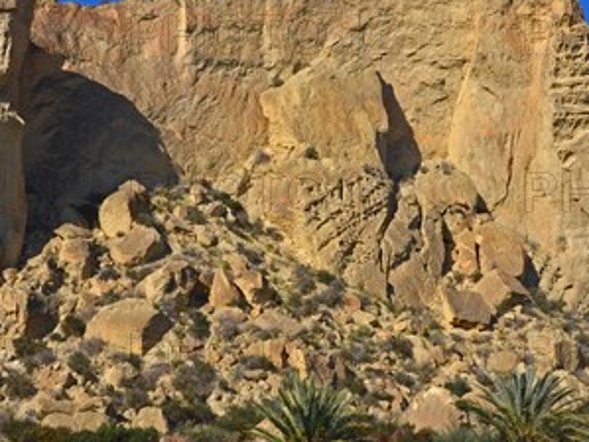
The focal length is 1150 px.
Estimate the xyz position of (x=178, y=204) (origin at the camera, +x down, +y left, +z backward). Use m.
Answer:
(-0.59, 4.07, -40.26)

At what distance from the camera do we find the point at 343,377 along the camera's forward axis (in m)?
33.9

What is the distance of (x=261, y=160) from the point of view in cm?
4241

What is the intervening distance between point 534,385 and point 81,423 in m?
12.1

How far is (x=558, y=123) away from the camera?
42846mm

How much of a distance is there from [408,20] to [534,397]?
23.2m

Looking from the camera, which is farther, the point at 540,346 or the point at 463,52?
the point at 463,52

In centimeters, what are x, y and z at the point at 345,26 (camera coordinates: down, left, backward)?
(-760, -201, -4500)

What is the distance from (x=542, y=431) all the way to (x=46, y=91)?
75.1 ft

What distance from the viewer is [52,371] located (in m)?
32.4

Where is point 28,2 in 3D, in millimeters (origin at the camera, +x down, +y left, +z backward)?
(-7076, 8642, -37625)

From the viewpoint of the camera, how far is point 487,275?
4031 centimetres

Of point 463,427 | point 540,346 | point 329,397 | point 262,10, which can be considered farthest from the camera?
point 262,10

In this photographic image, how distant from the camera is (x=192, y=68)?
43.2 m

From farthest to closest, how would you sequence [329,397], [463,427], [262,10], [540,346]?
[262,10], [540,346], [463,427], [329,397]

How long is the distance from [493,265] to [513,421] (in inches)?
633

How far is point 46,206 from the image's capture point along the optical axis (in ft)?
126

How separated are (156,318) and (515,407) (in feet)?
42.3

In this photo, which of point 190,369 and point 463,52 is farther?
point 463,52

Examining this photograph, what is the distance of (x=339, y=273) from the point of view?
1541 inches

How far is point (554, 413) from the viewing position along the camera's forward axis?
2516 centimetres

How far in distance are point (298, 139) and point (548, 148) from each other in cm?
946

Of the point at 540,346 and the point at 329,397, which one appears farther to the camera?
the point at 540,346
